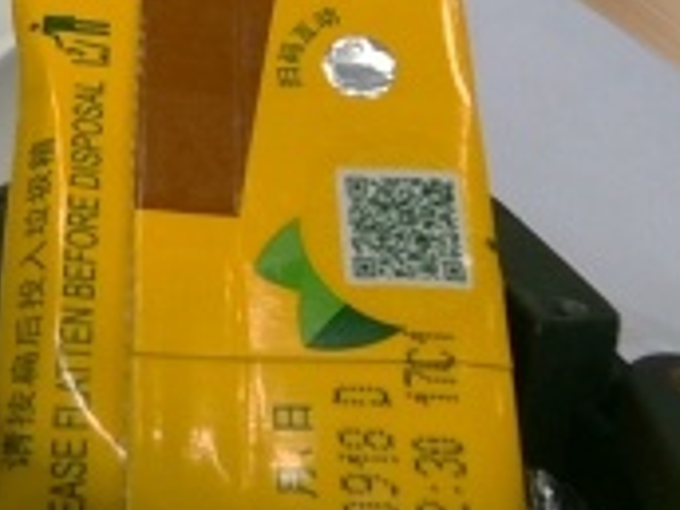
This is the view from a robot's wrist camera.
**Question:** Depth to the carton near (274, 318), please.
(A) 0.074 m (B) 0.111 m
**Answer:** A

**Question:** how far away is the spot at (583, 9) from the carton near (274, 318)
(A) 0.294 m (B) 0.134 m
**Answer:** A

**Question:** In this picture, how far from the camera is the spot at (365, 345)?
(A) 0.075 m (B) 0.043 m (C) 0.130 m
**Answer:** A

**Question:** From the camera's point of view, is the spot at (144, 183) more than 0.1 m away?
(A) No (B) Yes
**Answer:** A

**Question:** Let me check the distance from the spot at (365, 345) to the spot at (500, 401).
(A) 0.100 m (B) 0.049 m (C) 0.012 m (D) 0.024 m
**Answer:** C

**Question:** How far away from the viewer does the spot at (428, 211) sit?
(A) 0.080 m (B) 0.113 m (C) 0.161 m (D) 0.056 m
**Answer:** A

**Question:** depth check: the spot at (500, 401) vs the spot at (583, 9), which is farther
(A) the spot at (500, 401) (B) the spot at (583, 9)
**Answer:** B

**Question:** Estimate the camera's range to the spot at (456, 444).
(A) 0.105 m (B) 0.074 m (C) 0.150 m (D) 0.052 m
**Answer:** B

